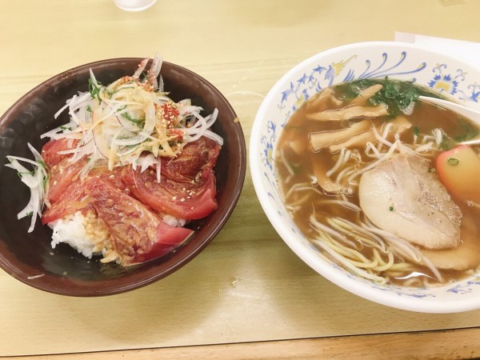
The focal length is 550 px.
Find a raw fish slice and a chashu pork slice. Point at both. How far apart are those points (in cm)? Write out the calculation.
Raw fish slice: pixel (133, 224), depth ~ 38.1 cm
Chashu pork slice: pixel (410, 202), depth ~ 38.1 cm
Gap in the image plane ~ 19.1 cm
Depth gap = 38.1 - 38.1 = 0.0 cm
Distance = sqrt(gap in the image plane**2 + depth gap**2) = sqrt(19.1**2 + 0.0**2) = 19.1 cm
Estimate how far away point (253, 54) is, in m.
0.529
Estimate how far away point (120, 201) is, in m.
0.388
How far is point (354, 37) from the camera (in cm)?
54.8
